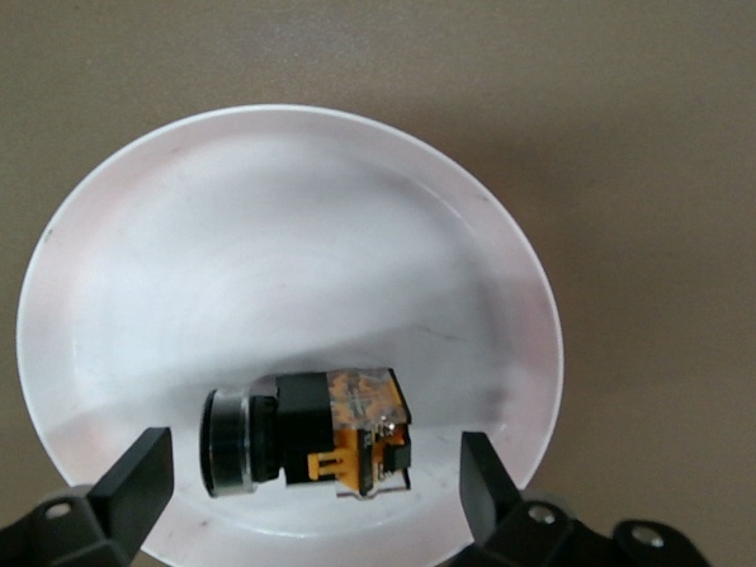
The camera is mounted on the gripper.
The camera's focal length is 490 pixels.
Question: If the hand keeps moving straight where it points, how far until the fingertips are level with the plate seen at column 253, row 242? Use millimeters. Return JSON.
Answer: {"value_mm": 16}

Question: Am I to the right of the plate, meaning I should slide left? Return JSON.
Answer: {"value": true}

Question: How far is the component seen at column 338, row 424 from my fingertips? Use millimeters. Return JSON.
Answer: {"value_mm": 15}

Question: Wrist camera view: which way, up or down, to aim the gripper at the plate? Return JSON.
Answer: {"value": "up"}

